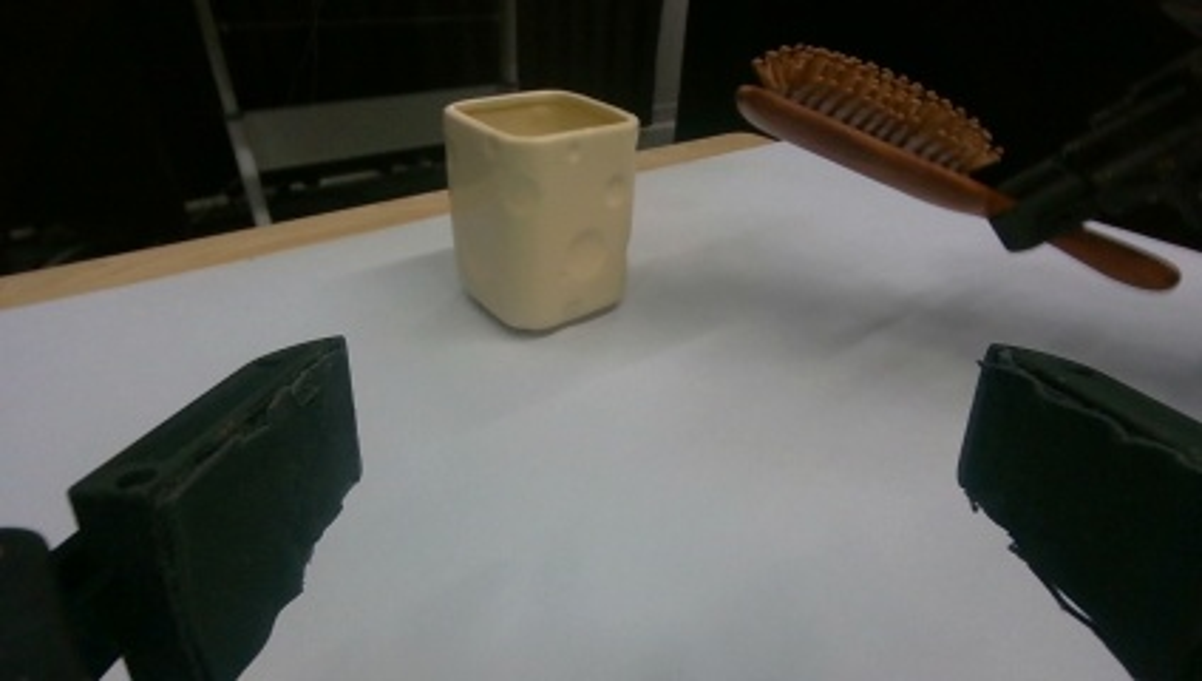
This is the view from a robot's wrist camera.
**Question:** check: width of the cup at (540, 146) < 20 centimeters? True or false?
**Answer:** True.

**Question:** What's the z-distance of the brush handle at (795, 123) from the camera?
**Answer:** That's 29.3 centimeters.

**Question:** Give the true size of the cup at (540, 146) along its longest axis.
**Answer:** 13.9 centimeters end to end.

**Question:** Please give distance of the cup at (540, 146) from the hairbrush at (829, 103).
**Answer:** About 14.1 centimeters.

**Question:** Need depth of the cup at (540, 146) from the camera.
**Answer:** Maybe 28.2 centimeters.

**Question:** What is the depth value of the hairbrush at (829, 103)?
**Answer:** Looks like 29.6 centimeters.

